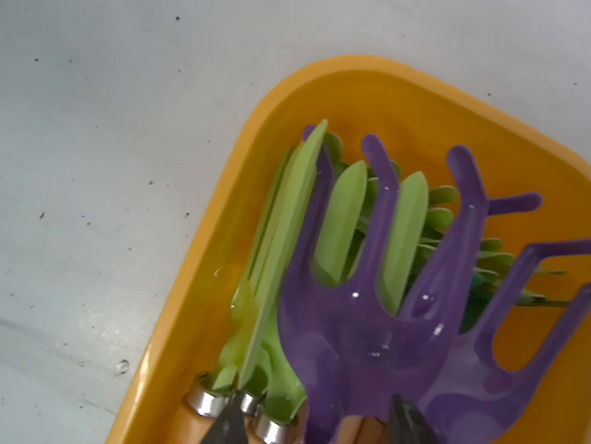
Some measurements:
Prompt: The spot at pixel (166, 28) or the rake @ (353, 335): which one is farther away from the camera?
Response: the spot at pixel (166, 28)

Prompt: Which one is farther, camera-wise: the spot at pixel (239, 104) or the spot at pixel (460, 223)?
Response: the spot at pixel (239, 104)

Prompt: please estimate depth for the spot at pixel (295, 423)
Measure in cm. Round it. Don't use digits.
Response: fourteen centimetres

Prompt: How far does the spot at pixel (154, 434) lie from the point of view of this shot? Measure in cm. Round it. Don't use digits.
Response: fourteen centimetres

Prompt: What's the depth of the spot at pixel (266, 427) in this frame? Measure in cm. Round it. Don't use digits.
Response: fourteen centimetres

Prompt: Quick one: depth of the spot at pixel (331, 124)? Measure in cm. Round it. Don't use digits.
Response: fifteen centimetres

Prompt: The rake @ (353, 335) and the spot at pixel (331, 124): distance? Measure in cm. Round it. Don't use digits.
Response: eight centimetres

